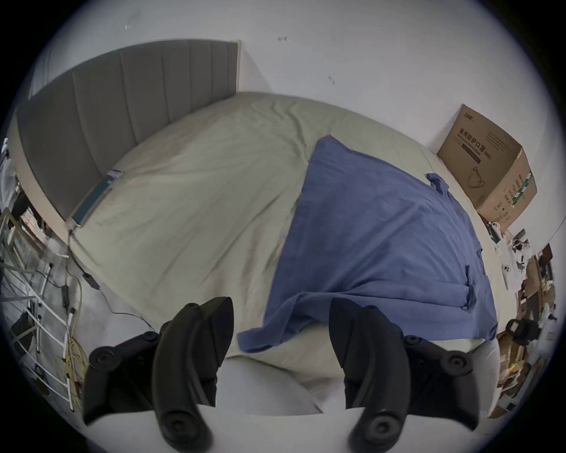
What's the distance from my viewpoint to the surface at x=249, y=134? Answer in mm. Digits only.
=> 396
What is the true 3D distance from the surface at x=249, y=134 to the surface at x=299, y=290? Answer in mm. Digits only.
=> 401
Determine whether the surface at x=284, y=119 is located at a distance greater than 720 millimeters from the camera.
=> no
